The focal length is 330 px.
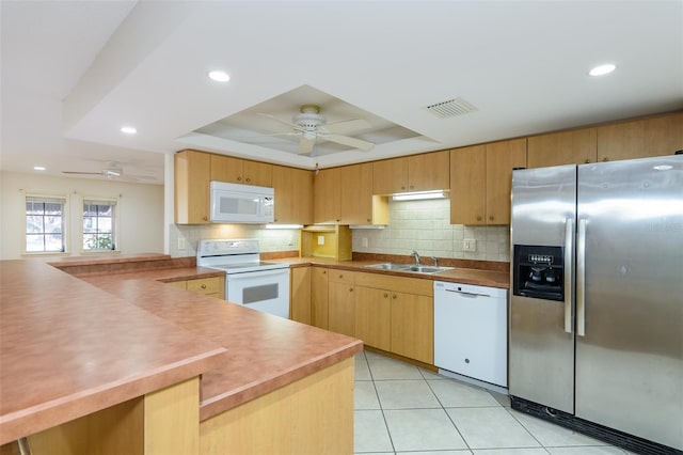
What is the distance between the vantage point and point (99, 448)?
88 cm

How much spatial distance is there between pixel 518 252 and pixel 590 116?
1084 mm

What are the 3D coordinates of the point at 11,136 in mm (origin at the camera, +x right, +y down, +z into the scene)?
(-3487, -963, 3527)

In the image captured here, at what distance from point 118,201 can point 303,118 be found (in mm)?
6092

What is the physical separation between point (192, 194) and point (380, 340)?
94.0 inches

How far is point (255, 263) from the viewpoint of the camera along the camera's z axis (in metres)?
3.93

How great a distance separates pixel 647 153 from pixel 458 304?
1678mm

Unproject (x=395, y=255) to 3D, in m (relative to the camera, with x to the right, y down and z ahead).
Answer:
(0.65, 0.34, 4.03)

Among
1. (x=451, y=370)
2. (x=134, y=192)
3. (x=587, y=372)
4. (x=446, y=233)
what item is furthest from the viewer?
(x=134, y=192)

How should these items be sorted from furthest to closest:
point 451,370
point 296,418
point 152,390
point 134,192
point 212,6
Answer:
point 134,192 > point 451,370 > point 212,6 > point 296,418 > point 152,390

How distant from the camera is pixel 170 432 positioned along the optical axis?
720 millimetres

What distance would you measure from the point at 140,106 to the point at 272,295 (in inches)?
85.2

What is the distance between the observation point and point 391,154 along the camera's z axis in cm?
356

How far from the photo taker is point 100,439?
2.88 feet

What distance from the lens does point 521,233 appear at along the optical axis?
241 cm

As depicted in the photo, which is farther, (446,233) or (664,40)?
(446,233)

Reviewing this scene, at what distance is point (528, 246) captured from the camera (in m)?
2.38

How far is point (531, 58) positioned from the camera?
159 cm

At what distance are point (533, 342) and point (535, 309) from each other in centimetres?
23

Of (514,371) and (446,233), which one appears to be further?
(446,233)

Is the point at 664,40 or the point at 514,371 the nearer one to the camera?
the point at 664,40

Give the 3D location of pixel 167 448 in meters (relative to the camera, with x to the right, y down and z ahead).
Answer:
(-0.38, 0.47, 0.72)

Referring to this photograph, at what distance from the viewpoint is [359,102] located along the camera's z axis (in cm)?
211
